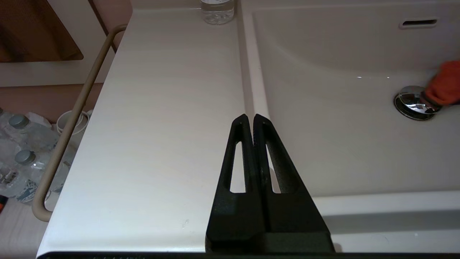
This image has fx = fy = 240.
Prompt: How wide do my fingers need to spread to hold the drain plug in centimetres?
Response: 6.8

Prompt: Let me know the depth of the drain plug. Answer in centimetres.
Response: 40.9

